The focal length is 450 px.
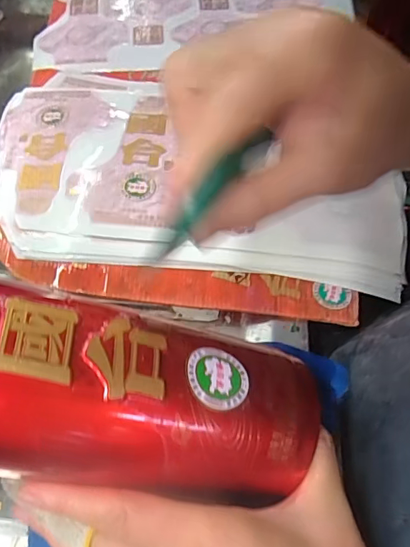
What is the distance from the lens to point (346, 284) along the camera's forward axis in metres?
0.350

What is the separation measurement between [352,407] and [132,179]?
231 mm

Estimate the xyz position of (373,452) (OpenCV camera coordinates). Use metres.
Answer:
(0.083, 0.096, 0.235)

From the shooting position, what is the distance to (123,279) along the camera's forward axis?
32.7 cm

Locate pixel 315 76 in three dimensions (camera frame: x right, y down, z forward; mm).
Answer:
(36, -65, 195)

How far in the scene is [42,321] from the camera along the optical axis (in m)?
0.163

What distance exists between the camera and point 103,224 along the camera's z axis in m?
0.344

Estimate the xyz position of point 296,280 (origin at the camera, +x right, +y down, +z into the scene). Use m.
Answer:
(0.059, 0.013, 0.344)

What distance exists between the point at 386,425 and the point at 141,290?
0.571 feet

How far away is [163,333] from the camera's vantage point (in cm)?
19.0

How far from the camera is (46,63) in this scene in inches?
18.16

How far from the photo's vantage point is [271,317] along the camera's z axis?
0.329m

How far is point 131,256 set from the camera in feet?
1.099

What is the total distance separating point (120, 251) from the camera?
33.6cm
